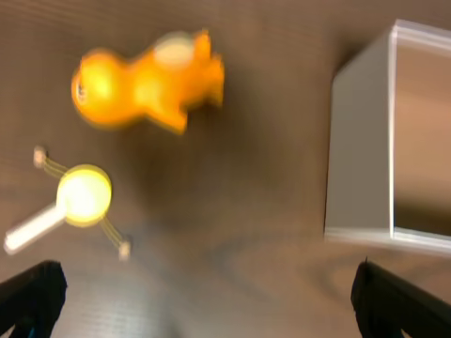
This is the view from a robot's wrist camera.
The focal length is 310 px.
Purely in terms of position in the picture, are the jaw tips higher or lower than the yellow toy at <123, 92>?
lower
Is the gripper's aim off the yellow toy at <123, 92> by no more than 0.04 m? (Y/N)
N
